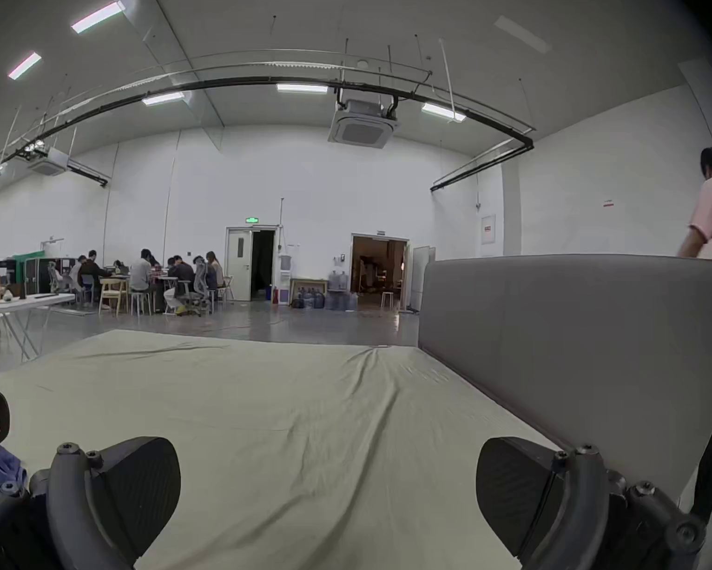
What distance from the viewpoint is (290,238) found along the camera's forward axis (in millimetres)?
7001

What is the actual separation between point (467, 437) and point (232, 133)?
8.586m

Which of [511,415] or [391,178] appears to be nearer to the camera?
[511,415]

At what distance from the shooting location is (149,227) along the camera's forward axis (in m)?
6.065

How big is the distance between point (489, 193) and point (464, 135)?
1943 mm

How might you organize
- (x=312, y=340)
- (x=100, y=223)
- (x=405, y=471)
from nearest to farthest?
(x=405, y=471), (x=312, y=340), (x=100, y=223)

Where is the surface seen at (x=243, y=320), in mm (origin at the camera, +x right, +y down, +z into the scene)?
(-2048, 632, 4477)

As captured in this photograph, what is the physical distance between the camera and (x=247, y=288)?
690.4 cm

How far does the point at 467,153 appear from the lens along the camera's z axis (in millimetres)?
7774

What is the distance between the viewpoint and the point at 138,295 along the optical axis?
12.374 ft

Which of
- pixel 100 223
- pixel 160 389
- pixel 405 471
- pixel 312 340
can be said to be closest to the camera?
pixel 405 471

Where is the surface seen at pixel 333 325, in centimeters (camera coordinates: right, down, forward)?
(-40.3, 73.5, 481.4)

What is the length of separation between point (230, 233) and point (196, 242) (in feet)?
3.310

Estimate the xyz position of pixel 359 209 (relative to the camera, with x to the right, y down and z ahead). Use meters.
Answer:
(0.125, -2.157, 7.358)

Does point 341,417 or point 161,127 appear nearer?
point 341,417

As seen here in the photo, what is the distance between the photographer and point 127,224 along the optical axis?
19.224 feet

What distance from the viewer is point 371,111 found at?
3.550 metres

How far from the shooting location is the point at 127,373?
26.98 inches

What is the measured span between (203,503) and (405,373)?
2.945 ft

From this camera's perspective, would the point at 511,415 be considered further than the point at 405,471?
Yes

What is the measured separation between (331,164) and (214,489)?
7818 millimetres

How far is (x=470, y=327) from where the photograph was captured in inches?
39.45

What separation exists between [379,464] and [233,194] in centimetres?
762.2
